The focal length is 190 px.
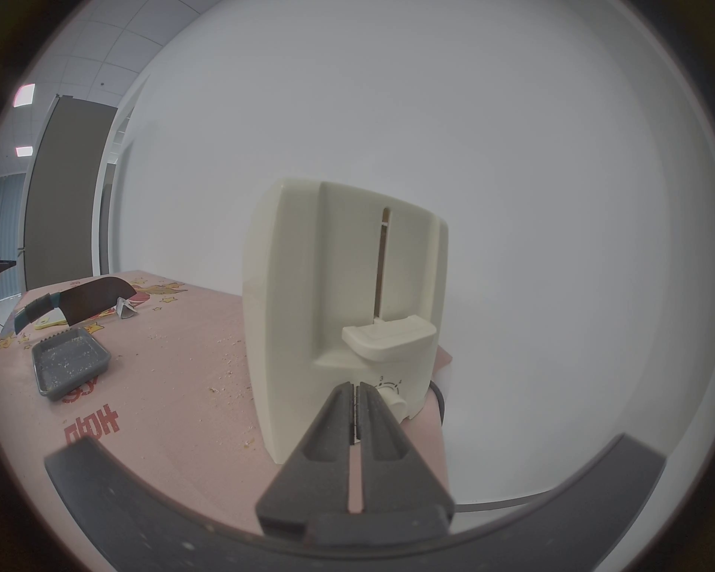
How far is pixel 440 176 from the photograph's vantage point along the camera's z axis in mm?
292

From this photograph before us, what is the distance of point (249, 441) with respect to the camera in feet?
0.337

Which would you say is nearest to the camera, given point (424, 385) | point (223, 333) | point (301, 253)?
point (301, 253)

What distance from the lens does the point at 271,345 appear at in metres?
0.077

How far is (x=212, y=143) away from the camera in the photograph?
15.71 inches

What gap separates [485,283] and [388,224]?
28.3 centimetres

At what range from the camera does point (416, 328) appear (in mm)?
98

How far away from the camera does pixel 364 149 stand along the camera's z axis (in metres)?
0.317

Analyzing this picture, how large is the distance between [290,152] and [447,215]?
0.344m

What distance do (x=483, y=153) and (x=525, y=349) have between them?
1.216ft

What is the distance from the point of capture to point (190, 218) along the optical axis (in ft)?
1.474

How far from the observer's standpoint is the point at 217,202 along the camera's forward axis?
41.4 centimetres

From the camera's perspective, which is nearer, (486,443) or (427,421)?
(427,421)

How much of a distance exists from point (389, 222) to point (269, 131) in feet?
1.554

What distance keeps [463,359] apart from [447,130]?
42.9 centimetres

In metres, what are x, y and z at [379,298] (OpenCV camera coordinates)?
(0.012, 0.007, 0.104)

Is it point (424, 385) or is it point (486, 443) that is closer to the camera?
point (424, 385)

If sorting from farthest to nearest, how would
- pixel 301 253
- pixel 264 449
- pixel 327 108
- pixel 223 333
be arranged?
pixel 327 108 → pixel 223 333 → pixel 264 449 → pixel 301 253

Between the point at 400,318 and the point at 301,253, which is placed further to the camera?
the point at 400,318

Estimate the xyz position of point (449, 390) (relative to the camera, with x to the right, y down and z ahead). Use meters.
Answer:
(0.186, 0.212, 0.342)

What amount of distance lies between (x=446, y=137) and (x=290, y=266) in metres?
0.380

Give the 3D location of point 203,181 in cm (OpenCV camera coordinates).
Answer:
(-44.4, -30.1, 42.1)

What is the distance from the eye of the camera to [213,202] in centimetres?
41.8
